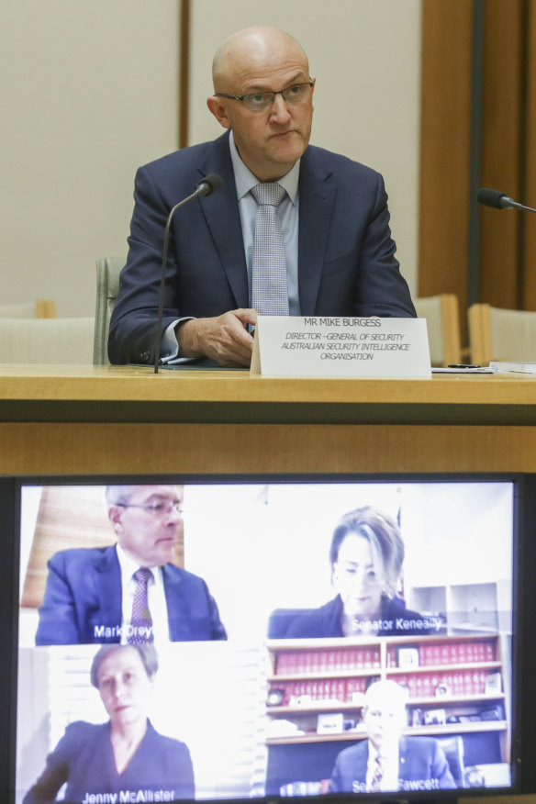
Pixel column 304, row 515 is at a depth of one hundred ninety-seven centimetres.
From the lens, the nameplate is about two hundred three centimetres away.
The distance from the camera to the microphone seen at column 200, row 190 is two hundred twenty-one centimetres.
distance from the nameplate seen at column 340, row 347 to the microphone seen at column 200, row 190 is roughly thirty-six centimetres
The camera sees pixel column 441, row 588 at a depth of one hundred ninety-nine centimetres.
